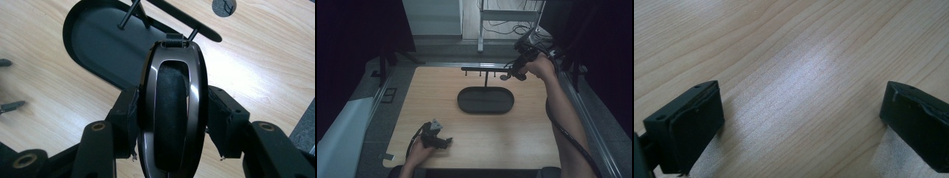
Q: Please determine whether the point at x=29, y=7 is closer to the camera than the dark oval key fob at x=169, y=108.
A: No
Q: I'd like to know which is nearer the camera: the point at x=310, y=52 or the point at x=15, y=55.
A: point at x=310, y=52
Q: Along the viewing direction, how far away is the point at x=210, y=49? Answer in cm. Leave out the unit.
A: 33.6
Q: Where along the depth axis is the point at x=70, y=21, counting from the camera? Answer in cm. Leave out the unit.
A: 35.0
Q: How far from the camera would you say the point at x=229, y=155 is? Answer in cm. Leave out the unit.
A: 7.6
Q: What's the camera depth reading for the point at x=195, y=76? Answer in cm. Leave out the unit.
A: 8.9
Q: The point at x=15, y=55 from the dark oval key fob at x=169, y=108, distance? Answer in cm. Leave out the unit.
A: 44.6
Q: How far apart, point to point, are the point at x=29, y=7 and the point at x=310, y=52? Answer in cm. Leave out the unit.
A: 61.0
